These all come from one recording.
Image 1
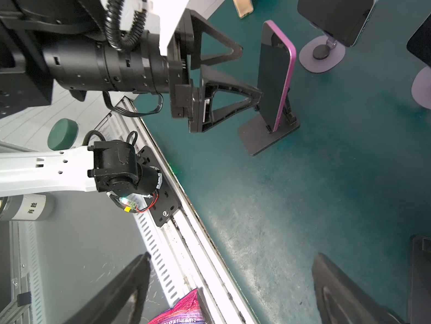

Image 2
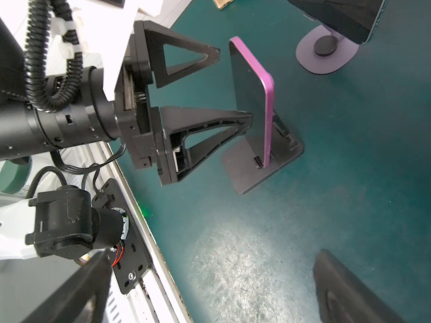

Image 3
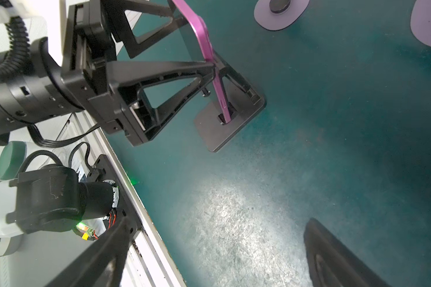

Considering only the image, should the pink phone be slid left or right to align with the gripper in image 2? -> left
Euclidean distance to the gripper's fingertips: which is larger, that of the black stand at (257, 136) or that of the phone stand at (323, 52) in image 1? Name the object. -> the phone stand
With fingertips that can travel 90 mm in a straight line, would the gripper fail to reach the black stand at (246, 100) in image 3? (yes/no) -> yes
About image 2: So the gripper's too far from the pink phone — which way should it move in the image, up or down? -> up
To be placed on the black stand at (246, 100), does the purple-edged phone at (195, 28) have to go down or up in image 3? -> down
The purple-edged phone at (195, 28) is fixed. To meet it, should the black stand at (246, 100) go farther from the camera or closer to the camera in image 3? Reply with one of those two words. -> closer
